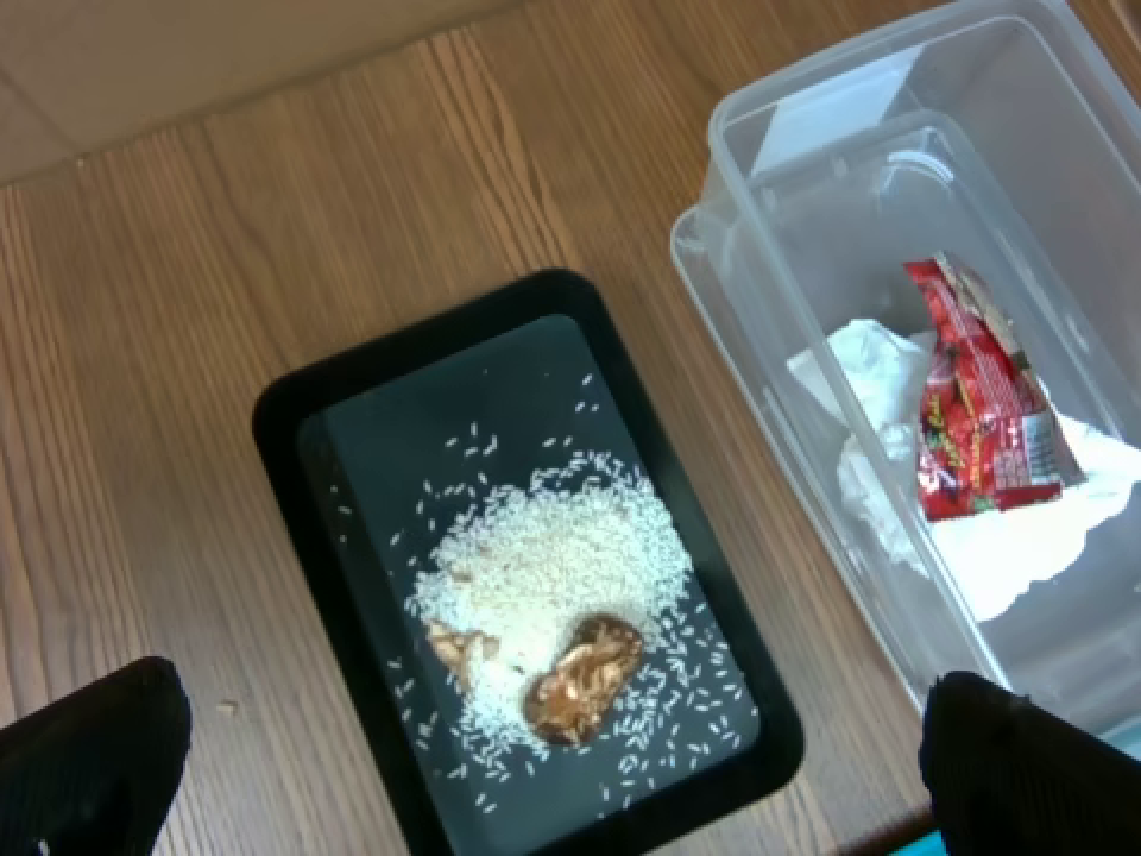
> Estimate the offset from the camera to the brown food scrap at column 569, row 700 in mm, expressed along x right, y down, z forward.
5, 132, 380
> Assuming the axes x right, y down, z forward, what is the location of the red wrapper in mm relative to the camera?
204, 13, 359
